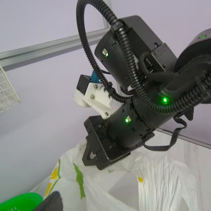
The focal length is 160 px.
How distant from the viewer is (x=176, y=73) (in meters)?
0.136

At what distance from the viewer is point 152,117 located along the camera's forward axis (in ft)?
0.569

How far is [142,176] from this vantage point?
0.697 ft

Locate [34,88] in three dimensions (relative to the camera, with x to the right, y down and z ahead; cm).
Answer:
(-21.8, -4.9, 57.2)

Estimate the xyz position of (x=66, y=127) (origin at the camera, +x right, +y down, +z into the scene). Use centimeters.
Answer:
(-14.3, 8.0, 66.8)

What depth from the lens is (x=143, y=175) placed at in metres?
0.214

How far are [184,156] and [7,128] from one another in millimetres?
570

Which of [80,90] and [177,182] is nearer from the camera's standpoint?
[177,182]

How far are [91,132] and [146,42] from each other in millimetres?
129

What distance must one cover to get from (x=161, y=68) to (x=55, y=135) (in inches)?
22.18

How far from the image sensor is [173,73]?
141mm

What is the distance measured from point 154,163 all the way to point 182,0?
0.465 metres

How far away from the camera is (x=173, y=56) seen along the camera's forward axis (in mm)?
171

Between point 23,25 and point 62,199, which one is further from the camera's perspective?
point 23,25

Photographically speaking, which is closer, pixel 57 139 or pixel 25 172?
pixel 25 172

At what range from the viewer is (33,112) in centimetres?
58.4

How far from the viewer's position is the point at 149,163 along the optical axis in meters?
0.225

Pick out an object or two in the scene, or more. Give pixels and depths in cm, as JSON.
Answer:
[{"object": "white plastic bag", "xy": [161, 192], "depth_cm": 19.2}]
